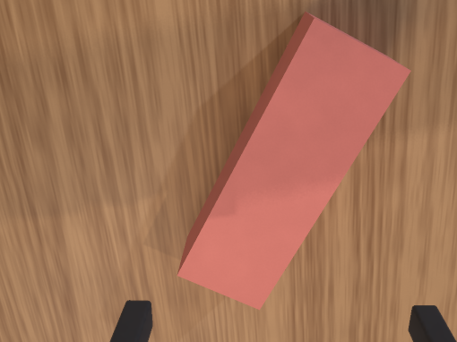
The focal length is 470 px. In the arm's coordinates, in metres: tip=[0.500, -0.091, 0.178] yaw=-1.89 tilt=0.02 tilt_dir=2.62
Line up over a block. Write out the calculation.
Block: pixel (288, 160)
Going straight down, the gripper lands at: (272, 184)
Error right in the image ≈ 0.008 m
Error up in the image ≈ 0.013 m
Image right, in the arm's axes = (cos(yaw), sin(yaw)) = (cos(-1.89), sin(-1.89)) = (-0.314, -0.949)
Image up, in the arm's axes = (-sin(yaw), cos(yaw)) = (0.949, -0.314)
Move = error right × image right + error up × image up = 0.008 × (-0.314, -0.949) + 0.013 × (0.949, -0.314) = (0.010, -0.012) m
New position = tip + move = (0.500, -0.091) + (0.010, -0.012) = (0.510, -0.103) m
Distance to move = √(0.010² + (-0.012)²) = 0.016 m
Lined up before the move (within 0.02 m)? 0.016 < 0.02, so yes
